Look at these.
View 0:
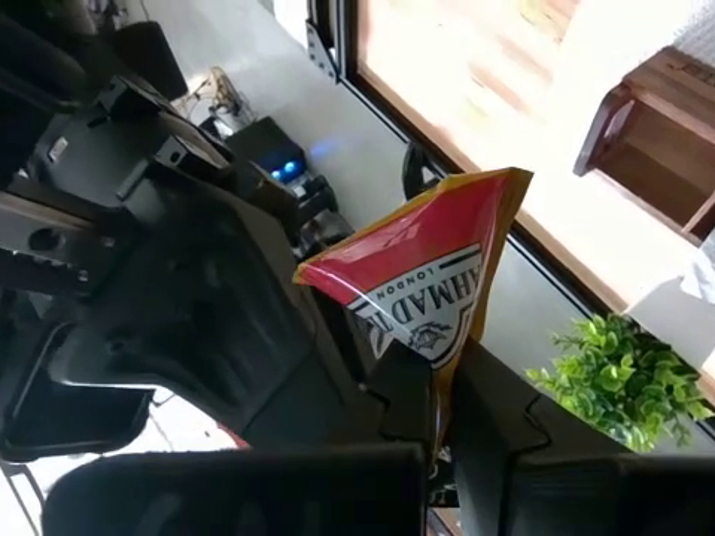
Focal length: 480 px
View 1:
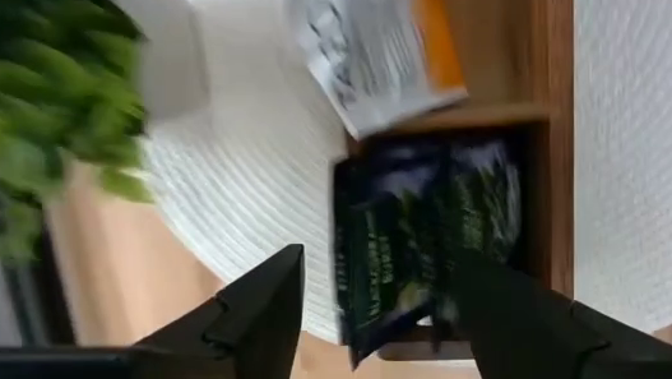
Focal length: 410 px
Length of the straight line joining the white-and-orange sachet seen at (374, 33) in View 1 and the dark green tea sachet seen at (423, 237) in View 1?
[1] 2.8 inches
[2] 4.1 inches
[1] 2.8 inches

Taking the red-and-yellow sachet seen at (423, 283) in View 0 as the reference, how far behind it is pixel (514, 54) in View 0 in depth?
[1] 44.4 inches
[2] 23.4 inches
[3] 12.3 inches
[3] 12.3 inches

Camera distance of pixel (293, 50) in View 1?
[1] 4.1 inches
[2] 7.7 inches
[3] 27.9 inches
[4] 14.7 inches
[2] 7.7 inches

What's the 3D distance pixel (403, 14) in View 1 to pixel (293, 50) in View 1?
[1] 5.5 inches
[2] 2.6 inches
[2] 2.6 inches

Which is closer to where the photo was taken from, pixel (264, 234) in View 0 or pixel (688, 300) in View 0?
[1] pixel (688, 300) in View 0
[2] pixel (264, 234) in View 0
[2] pixel (264, 234) in View 0

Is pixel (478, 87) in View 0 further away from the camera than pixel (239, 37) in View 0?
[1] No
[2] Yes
[1] No

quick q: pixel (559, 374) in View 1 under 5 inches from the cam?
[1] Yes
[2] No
[1] Yes

